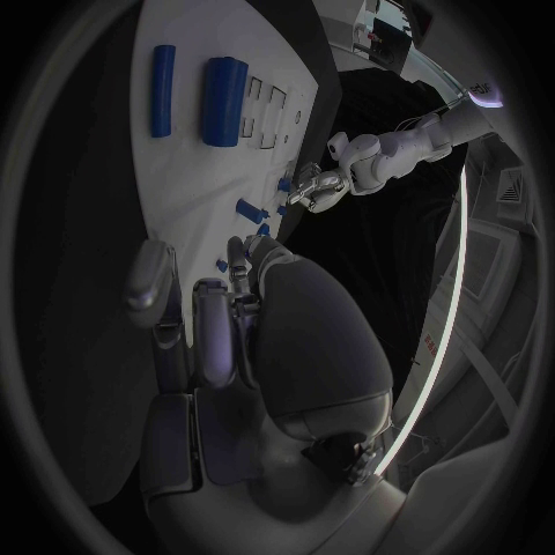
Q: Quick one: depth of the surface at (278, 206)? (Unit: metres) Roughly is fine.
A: 0.39 metres.
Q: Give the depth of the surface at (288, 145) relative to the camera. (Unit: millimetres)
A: 262 millimetres.
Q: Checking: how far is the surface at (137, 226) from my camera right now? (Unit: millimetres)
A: 101 millimetres.
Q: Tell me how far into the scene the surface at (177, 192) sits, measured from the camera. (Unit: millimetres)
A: 121 millimetres.
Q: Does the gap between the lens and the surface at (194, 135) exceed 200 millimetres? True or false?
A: False.
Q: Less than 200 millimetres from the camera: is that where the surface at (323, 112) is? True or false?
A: False.
